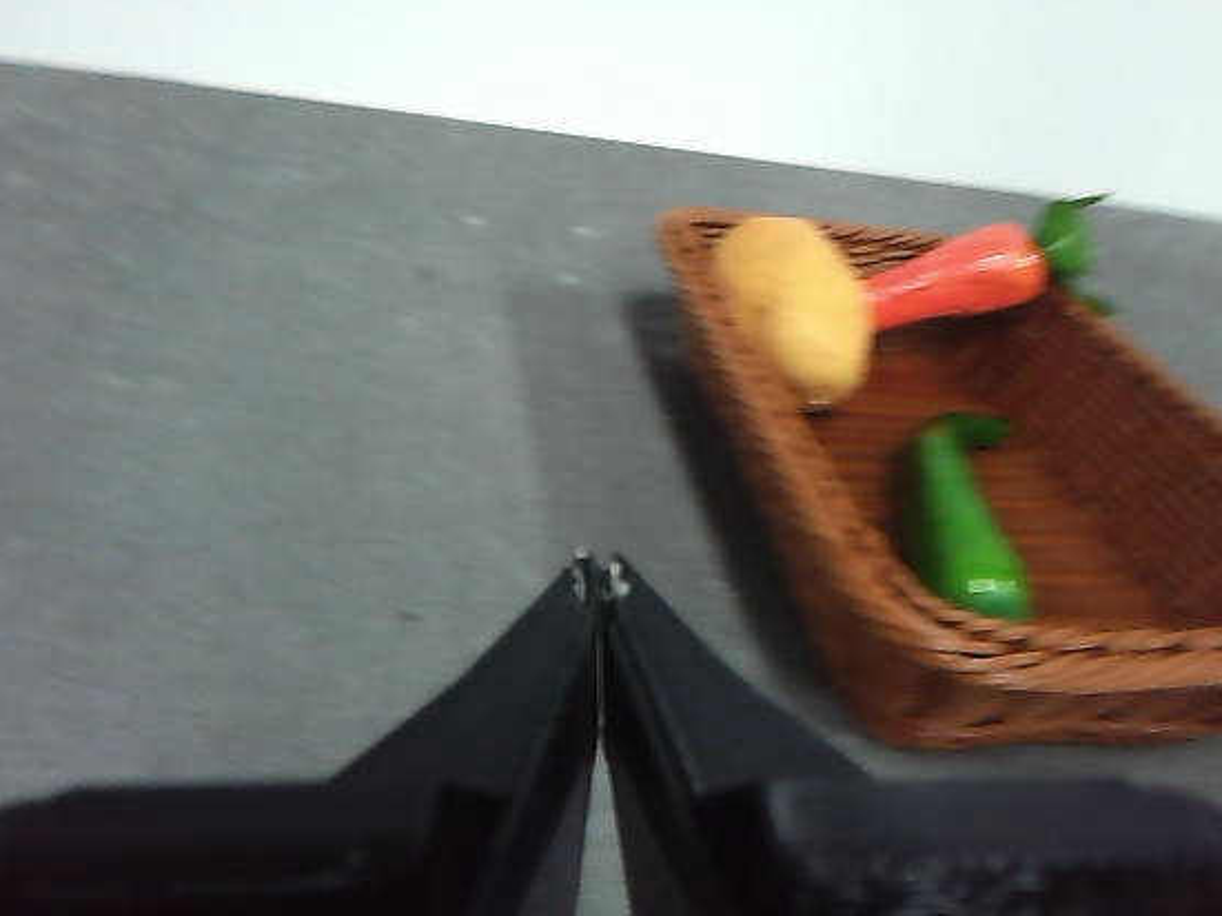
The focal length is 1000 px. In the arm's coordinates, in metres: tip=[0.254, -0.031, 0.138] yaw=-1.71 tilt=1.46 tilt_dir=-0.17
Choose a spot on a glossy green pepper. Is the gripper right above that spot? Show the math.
Glossy green pepper: pixel (959, 520)
Where the gripper would land: below the picture
Error right in the picture ≈ 0.136 m
Error up in the picture ≈ 0.163 m
Picture right, in the arm's axes = (cos(yaw), sin(yaw)) = (cos(-1.71), sin(-1.71)) = (-0.139, -0.990)
Picture up, in the arm's axes = (-sin(yaw), cos(yaw)) = (0.990, -0.139)
Move = error right · picture right + error up · picture up = 0.136 · (-0.139, -0.990) + 0.163 · (0.990, -0.139) = (0.142, -0.157) m
Target = tip + move = (0.254, -0.031) + (0.142, -0.157) = (0.396, -0.188) m
Length of the move = √(0.142² + (-0.157)²) = 0.212 m
Lined up (within 0.02 m)? 0.212 ≥ 0.02, so no
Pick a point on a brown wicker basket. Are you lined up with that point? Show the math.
Brown wicker basket: pixel (917, 675)
Where the gripper would land: below the picture
Error right in the picture ≈ 0.101 m
Error up in the picture ≈ 0.090 m
Picture right, in the arm's axes = (cos(yaw), sin(yaw)) = (cos(-1.71), sin(-1.71)) = (-0.139, -0.990)
Picture up, in the arm's axes = (-sin(yaw), cos(yaw)) = (0.990, -0.139)
Move = error right · picture right + error up · picture up = 0.101 · (-0.139, -0.990) + 0.090 · (0.990, -0.139) = (0.075, -0.113) m
Target = tip + move = (0.254, -0.031) + (0.075, -0.113) = (0.329, -0.144) m
Length of the move = √(0.075² + (-0.113)²) = 0.136 m
Lined up (within 0.02 m)? 0.136 ≥ 0.02, so no
